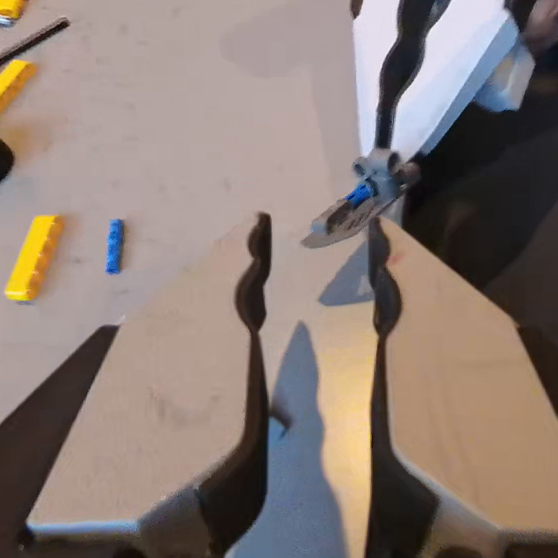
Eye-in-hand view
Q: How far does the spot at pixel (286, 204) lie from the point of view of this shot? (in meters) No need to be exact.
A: 0.23 meters.
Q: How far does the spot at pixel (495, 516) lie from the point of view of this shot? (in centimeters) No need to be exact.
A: 6 centimeters.
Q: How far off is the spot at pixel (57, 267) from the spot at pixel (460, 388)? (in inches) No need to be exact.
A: 8 inches.
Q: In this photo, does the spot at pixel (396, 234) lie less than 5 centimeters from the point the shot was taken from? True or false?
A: False.
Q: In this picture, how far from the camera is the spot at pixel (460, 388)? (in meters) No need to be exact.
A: 0.08 meters.
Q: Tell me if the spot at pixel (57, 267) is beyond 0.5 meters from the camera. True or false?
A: False.
